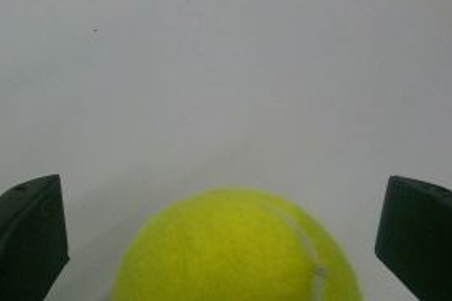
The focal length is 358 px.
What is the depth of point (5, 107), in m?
0.150
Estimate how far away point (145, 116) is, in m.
0.162
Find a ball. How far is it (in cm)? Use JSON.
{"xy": [237, 291], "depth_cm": 7.0}
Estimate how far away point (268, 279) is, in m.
0.071
